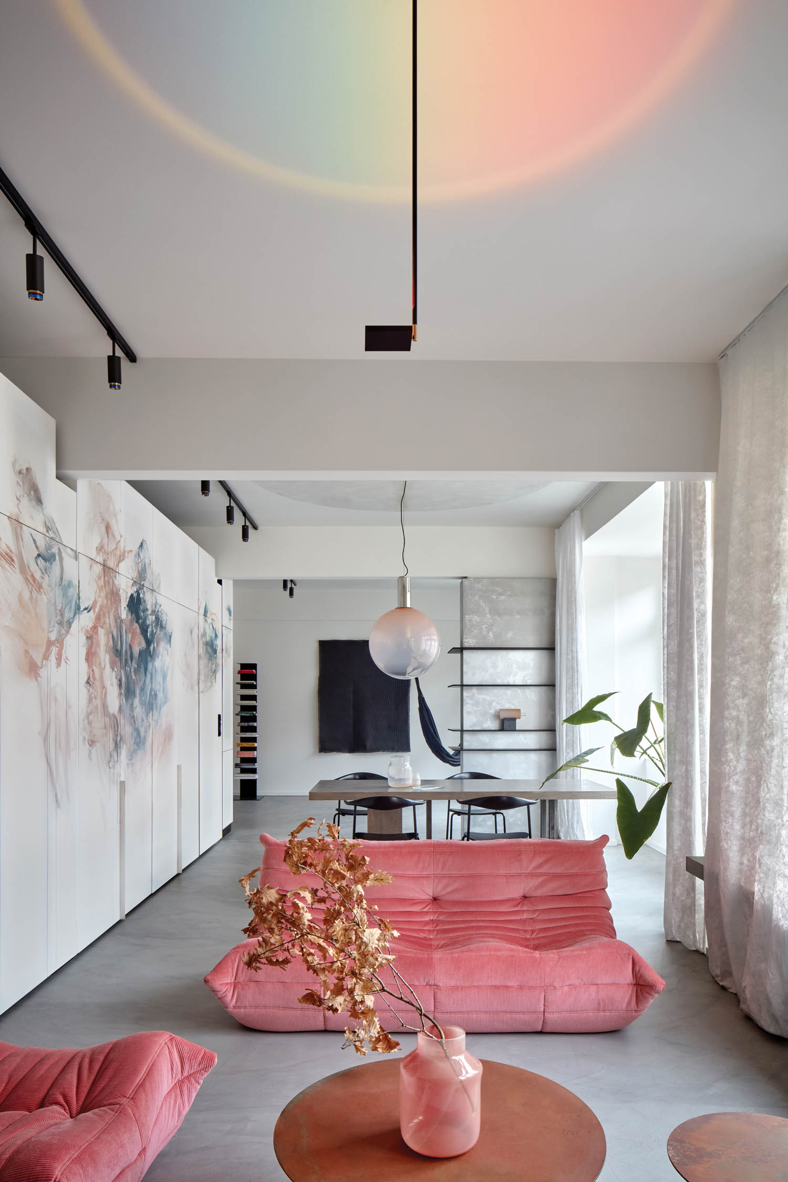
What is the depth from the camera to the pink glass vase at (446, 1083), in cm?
171.7
